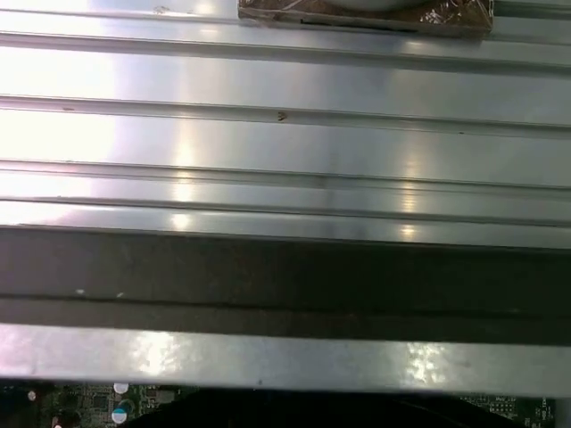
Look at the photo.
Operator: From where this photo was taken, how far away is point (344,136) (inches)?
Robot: 8.8
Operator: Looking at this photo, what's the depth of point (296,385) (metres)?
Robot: 0.048
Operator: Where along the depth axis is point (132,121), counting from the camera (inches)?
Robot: 8.6
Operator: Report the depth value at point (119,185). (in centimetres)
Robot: 22.1
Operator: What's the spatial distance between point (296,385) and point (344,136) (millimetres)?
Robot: 194
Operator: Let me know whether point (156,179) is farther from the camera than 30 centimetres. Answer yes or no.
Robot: No.
